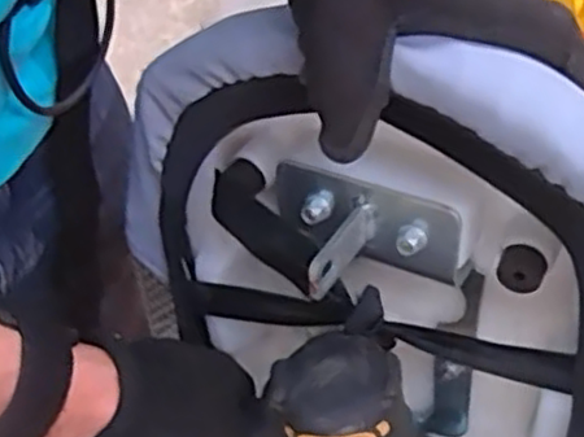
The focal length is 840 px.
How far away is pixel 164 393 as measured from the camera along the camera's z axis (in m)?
0.364

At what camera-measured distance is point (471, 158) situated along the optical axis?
12.82 inches

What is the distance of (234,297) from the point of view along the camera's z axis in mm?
452

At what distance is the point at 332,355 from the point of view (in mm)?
388

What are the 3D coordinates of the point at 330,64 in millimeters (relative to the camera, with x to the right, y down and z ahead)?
(15, -58, 321)

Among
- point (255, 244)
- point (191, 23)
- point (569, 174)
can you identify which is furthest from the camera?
point (191, 23)

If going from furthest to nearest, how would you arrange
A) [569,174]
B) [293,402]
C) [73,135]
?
[73,135] → [293,402] → [569,174]

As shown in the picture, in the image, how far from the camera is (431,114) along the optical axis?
323mm

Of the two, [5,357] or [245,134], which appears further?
[245,134]

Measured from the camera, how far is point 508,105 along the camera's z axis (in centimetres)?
31.0

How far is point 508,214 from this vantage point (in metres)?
0.375

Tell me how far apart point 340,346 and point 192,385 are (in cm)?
7.1

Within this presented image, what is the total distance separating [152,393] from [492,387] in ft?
0.624

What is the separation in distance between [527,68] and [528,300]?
0.391 ft

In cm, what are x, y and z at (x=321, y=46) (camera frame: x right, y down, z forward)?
(1.1, -6.4, 32.0)

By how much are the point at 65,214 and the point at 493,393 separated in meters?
0.280

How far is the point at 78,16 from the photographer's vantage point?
0.463 meters

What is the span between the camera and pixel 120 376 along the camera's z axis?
354 millimetres

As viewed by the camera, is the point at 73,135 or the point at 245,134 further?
the point at 73,135

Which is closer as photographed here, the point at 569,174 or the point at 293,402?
the point at 569,174

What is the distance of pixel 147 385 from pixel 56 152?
0.197 metres

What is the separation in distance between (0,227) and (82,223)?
80mm

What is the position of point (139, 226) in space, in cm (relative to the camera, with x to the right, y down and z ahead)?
(-8.1, 0.4, 45.1)
